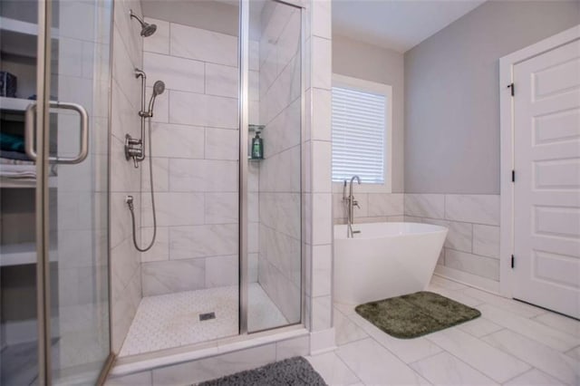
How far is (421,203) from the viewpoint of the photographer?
2.95 metres

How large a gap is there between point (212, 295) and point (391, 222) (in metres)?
2.08

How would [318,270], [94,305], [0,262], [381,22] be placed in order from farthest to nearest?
[381,22]
[318,270]
[94,305]
[0,262]

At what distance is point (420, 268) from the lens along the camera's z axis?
218 centimetres

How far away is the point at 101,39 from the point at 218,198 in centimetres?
144

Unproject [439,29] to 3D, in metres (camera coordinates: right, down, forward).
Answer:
(1.64, -1.80, 2.78)

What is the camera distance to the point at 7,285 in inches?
31.2

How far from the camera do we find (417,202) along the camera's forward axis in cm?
301

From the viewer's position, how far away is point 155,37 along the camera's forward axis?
2.21m

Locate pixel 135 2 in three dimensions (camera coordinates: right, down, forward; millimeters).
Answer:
(-1174, -1450, 1921)

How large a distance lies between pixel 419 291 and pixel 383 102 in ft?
7.20

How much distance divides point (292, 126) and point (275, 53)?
633 mm

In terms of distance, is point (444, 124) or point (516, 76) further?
point (444, 124)

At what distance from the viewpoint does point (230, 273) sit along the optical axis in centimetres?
242

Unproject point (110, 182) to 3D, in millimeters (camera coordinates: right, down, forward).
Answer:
(-947, -55, 1330)

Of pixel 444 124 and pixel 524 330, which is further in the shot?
pixel 444 124

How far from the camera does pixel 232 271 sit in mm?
2436

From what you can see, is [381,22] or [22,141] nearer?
[22,141]

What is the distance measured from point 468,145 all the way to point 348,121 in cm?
124

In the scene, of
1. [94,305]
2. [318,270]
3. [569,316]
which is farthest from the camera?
[569,316]

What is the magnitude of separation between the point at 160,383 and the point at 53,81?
52.4 inches

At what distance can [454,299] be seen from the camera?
214cm

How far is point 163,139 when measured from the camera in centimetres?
222
